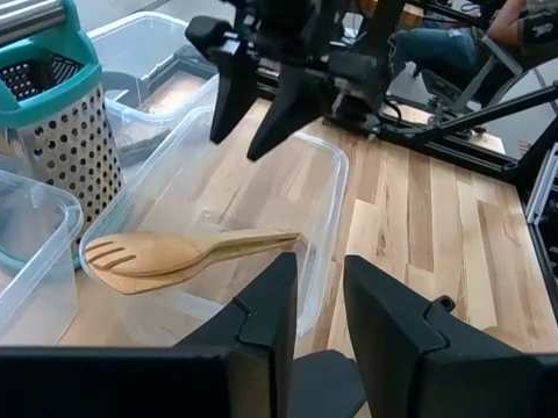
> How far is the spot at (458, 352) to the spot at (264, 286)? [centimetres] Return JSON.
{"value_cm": 4.1}
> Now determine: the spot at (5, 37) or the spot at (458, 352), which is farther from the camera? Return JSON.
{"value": "spot at (5, 37)"}
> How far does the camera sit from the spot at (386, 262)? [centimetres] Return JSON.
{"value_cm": 58.0}
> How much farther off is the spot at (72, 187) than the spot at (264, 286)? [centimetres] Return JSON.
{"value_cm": 28.8}
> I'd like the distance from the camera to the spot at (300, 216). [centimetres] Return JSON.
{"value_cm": 57.1}
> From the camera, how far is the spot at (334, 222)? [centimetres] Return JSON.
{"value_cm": 36.0}
